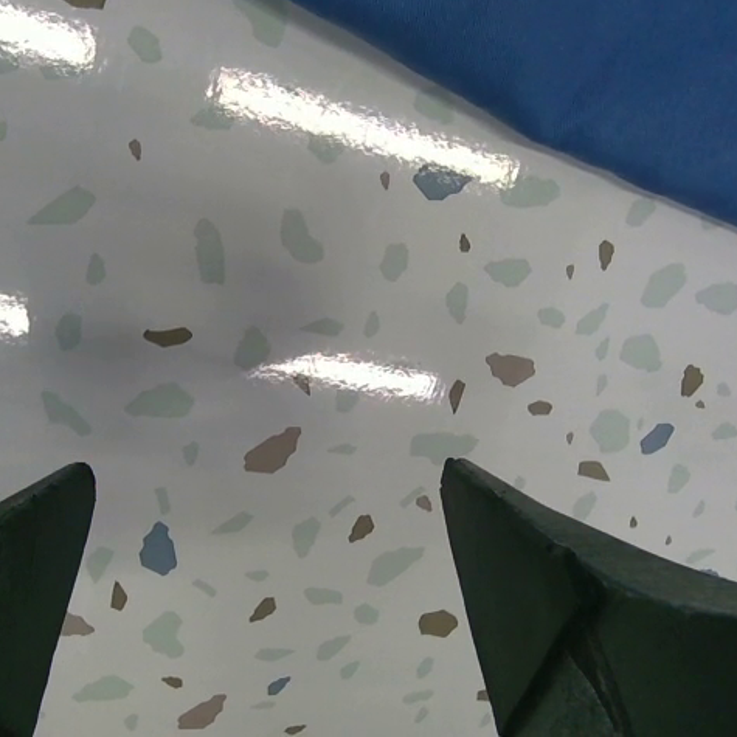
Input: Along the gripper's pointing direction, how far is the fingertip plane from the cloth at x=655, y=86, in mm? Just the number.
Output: 98
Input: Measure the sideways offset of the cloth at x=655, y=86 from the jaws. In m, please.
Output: 0.113 right
